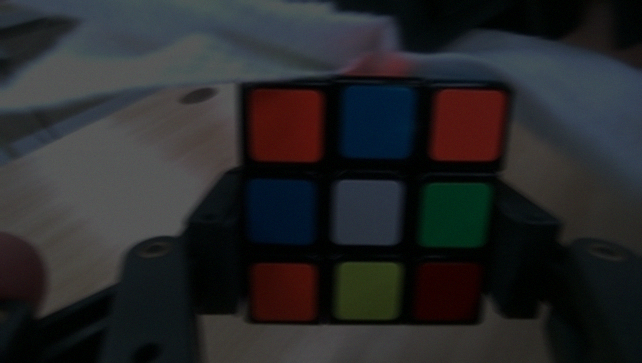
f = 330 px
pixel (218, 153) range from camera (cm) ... 32.2
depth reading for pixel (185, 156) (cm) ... 32.6
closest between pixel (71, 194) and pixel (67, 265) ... pixel (67, 265)
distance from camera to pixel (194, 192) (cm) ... 27.8
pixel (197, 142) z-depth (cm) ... 34.4
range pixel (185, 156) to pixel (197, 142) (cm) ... 2.4
